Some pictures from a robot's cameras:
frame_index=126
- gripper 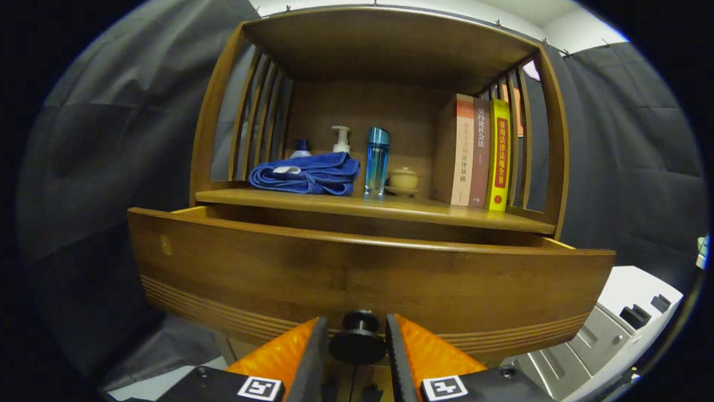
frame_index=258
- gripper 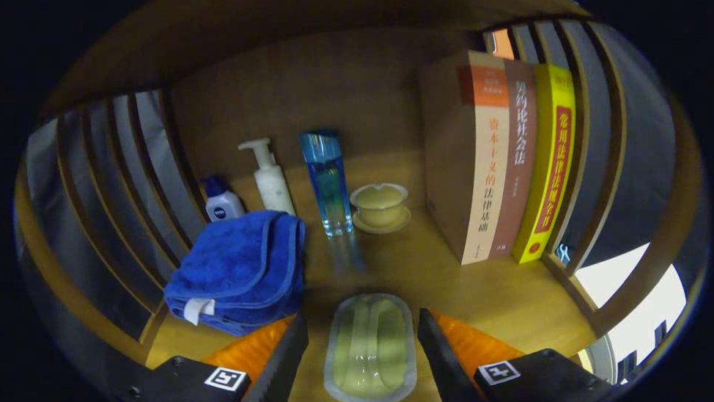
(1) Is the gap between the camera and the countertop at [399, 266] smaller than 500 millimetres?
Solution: Yes
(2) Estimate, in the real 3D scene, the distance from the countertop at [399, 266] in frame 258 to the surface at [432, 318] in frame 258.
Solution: 180 millimetres
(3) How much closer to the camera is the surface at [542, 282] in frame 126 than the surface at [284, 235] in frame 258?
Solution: 140 millimetres
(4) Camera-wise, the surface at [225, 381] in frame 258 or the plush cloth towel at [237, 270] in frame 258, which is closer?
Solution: The surface at [225, 381] in frame 258
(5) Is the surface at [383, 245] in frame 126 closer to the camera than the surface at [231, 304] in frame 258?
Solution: Yes
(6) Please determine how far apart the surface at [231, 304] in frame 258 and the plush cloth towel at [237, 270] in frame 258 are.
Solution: 45 millimetres
